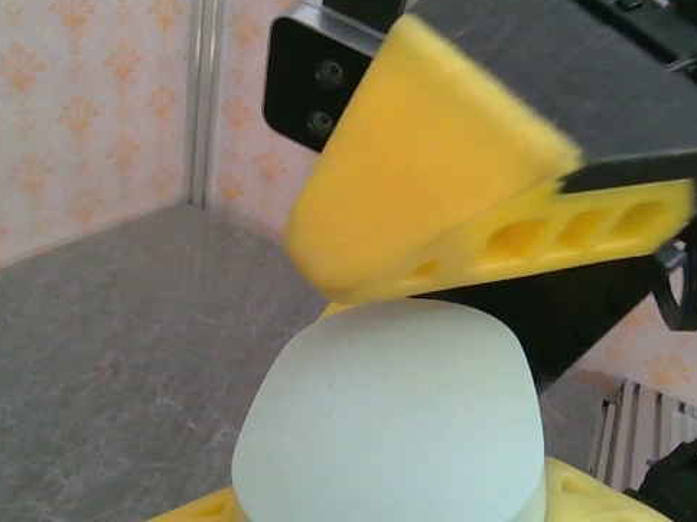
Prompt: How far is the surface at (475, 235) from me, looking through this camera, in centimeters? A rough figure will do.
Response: That's 8 cm.

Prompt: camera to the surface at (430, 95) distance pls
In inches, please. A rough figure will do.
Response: About 3 in from the camera.

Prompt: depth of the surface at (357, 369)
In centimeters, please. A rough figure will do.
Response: The surface at (357, 369) sits about 8 cm away.

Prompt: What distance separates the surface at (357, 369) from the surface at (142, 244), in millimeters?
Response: roughly 785 mm

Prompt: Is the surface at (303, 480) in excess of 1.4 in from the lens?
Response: Yes.

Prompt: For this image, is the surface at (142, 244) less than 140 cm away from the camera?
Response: Yes.

